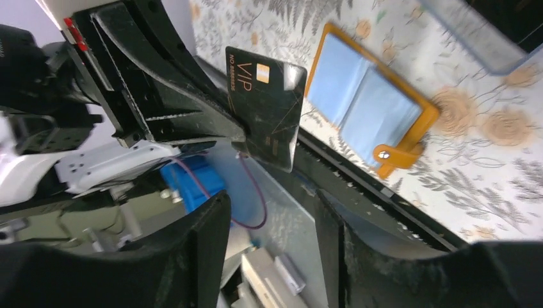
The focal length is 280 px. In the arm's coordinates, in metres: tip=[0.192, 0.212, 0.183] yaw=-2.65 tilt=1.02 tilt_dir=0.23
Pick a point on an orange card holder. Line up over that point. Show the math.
Orange card holder: pixel (400, 156)
Where the gripper would land: (460, 107)
Gap right in the picture ~ -0.023 m
Gap up in the picture ~ -0.055 m
Picture right, in the arm's axes = (cos(yaw), sin(yaw)) = (cos(-2.65), sin(-2.65)) = (-0.882, -0.472)
Picture up, in the arm's axes = (-sin(yaw), cos(yaw)) = (0.472, -0.882)
Move = gap right * picture right + gap up * picture up = -0.023 * (-0.882, -0.472) + (-0.055) * (0.472, -0.882) = (-0.006, 0.059) m
New position = tip + move = (0.192, 0.212) + (-0.006, 0.059) = (0.186, 0.271) m
Length of the move = sqrt((-0.006)**2 + 0.059**2) = 0.059 m
Lined up already (within 0.02 m)? 0.059 >= 0.02, so no
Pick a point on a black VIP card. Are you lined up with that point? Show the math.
Black VIP card: pixel (266, 80)
Where the gripper would land: (460, 107)
Gap right in the picture ~ -0.044 m
Gap up in the picture ~ 0.042 m
Picture right, in the arm's axes = (cos(yaw), sin(yaw)) = (cos(-2.65), sin(-2.65)) = (-0.882, -0.472)
Picture up, in the arm's axes = (-sin(yaw), cos(yaw)) = (0.472, -0.882)
Move = gap right * picture right + gap up * picture up = -0.044 * (-0.882, -0.472) + 0.042 * (0.472, -0.882) = (0.059, -0.016) m
New position = tip + move = (0.192, 0.212) + (0.059, -0.016) = (0.251, 0.196) m
Length of the move = sqrt(0.059**2 + (-0.016)**2) = 0.061 m
Lined up (within 0.02 m)? 0.061 >= 0.02, so no
